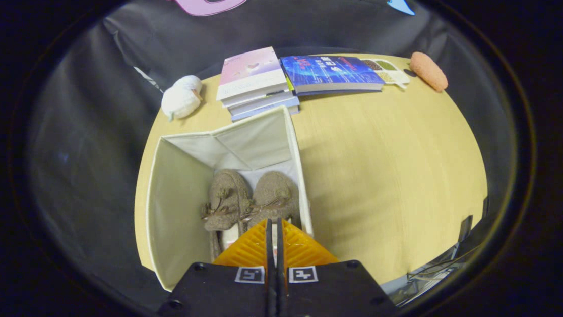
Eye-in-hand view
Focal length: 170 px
Operator: Give an estimate of the distance between the blue book at (332, 73) and the bare table at (393, 174).
1: 12 inches
2: 37 inches
3: 22 inches
Robot: 1
Operator: Is the white plush toy at (181, 96) more than 7.4 inches from where the picture was taken?
1: No
2: Yes
Robot: 2
Operator: How far off is the bare table at (393, 174) from whoever took this picture?
1: 18 inches
2: 12 inches
Robot: 2
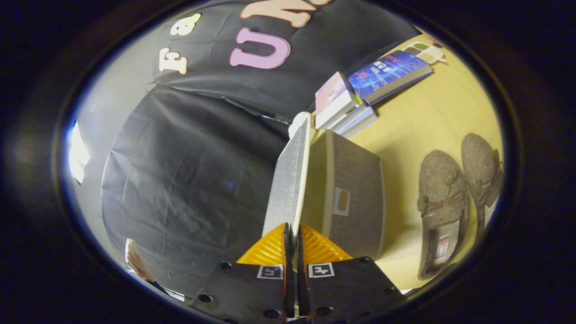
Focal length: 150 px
Operator: Give an estimate of the distance between the point at (327, 71) and the grey fabric storage box at (353, 193).
1: 77 inches
2: 47 inches
3: 127 inches
4: 28 inches
Robot: 4
Operator: Is the grey fabric storage box at (353, 193) more than 5.4 inches from where the picture was taken?
1: Yes
2: No
Robot: 1
Operator: How far off is the point at (258, 161) from whoever took this picture?
1: 17 inches
2: 34 inches
Robot: 2
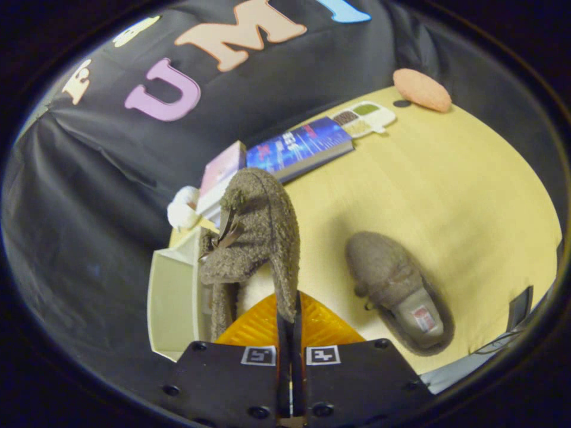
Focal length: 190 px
Operator: Give an estimate of the distance between the box at (173, 297) and the table at (441, 196).
1: 11 inches
2: 23 inches
3: 5 inches
4: 2 inches
Robot: 2
Operator: Is the point at (437, 164) more than 5 inches from where the picture was taken?
1: Yes
2: No
Robot: 1
Operator: How far off is the point at (387, 139) from whoever took this picture?
1: 15 inches
2: 11 inches
3: 7 inches
Robot: 1
